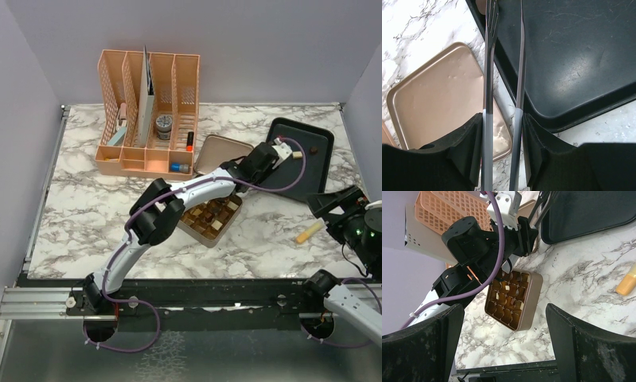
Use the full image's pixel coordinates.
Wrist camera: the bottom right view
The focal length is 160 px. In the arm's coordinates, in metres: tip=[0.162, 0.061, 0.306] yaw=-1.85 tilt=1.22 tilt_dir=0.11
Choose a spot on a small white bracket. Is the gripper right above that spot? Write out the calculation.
Small white bracket: pixel (507, 199)
Going straight down, the gripper lands at: (604, 311)
Error right in the picture ≈ -0.066 m
Error up in the picture ≈ 0.197 m
Picture right, in the arm's axes = (cos(yaw), sin(yaw)) = (cos(-1.85), sin(-1.85)) = (-0.276, -0.961)
Picture up, in the arm's axes = (-sin(yaw), cos(yaw)) = (0.961, -0.276)
Move = error right × picture right + error up × picture up = -0.066 × (-0.276, -0.961) + 0.197 × (0.961, -0.276) = (0.208, 0.009) m
New position = tip + move = (0.162, 0.061) + (0.208, 0.009) = (0.370, 0.070) m
Length of the move = √(0.208² + 0.009²) = 0.208 m
Lined up (within 0.02 m)? 0.208 ≥ 0.02, so no
